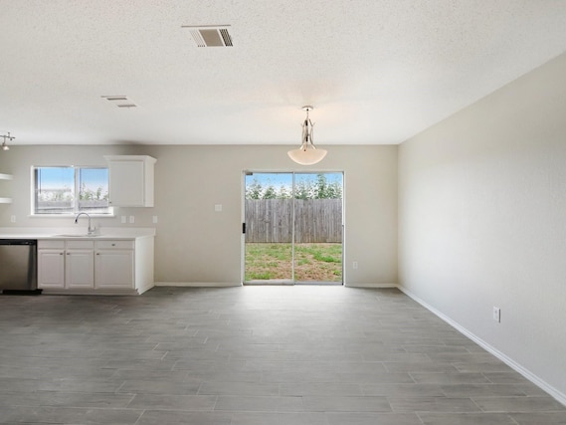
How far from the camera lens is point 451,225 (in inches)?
144

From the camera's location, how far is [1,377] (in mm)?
2391

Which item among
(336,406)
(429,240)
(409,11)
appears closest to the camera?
(409,11)

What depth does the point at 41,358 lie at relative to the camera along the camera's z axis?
106 inches

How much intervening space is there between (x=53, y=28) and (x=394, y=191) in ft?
15.9

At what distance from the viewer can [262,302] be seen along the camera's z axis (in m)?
4.44

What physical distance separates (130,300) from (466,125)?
4.83m

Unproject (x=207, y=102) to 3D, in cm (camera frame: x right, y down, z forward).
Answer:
(-78, -113, 318)

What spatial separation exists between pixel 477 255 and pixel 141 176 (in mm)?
4696

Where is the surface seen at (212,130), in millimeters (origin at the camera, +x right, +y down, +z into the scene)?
(-991, -1141, 4341)

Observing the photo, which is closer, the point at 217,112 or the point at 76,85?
the point at 76,85

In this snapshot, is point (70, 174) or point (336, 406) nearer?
point (336, 406)

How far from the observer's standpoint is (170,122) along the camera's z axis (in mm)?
3949

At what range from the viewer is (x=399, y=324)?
356 cm

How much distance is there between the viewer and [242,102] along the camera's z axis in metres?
3.17

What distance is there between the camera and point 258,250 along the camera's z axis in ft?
18.2

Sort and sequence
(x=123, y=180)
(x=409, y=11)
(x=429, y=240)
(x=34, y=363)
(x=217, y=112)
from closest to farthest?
(x=409, y=11), (x=34, y=363), (x=217, y=112), (x=429, y=240), (x=123, y=180)

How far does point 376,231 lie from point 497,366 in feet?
9.48

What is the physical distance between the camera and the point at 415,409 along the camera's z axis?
6.76 feet

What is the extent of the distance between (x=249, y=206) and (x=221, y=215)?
52cm

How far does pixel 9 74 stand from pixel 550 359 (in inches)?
186

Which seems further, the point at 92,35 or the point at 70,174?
the point at 70,174

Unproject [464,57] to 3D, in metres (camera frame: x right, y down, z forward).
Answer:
(1.30, -1.12, 2.26)
